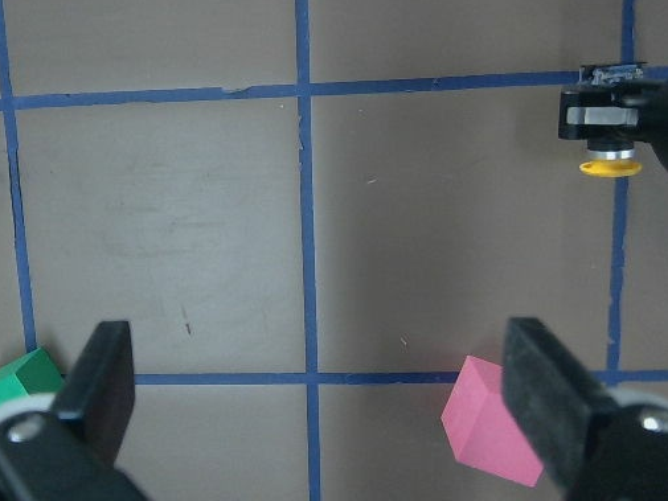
<question>how much distance between gripper fingers and the pink cube at (487, 438)
(Unit: mm) Tell me briefly.</question>
<answer>Distance is 352 mm.</answer>
<question>Depth reading at the green cube at (33, 374) (mm)? Tell me briefly.</question>
<answer>Roughly 505 mm.</answer>
<question>alignment move for the green cube at (33, 374) (mm)? Tell me briefly.</question>
<answer>Go 214 mm left and 187 mm down.</answer>
